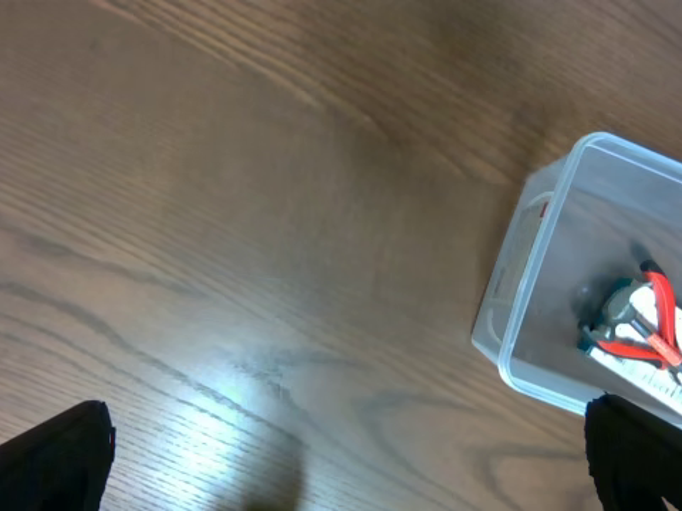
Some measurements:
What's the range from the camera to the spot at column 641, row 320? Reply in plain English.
The z-distance from the camera to the spot at column 641, row 320 is 36.7 cm.
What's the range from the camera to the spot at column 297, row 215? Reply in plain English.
The z-distance from the camera to the spot at column 297, row 215 is 38.5 cm.
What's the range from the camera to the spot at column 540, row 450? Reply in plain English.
The z-distance from the camera to the spot at column 540, row 450 is 39.9 cm.
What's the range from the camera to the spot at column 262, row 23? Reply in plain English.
The z-distance from the camera to the spot at column 262, row 23 is 38.4 cm.
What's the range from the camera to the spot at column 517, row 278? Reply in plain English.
The z-distance from the camera to the spot at column 517, row 278 is 31.6 cm.
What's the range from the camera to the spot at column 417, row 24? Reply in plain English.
The z-distance from the camera to the spot at column 417, row 24 is 39.1 cm.
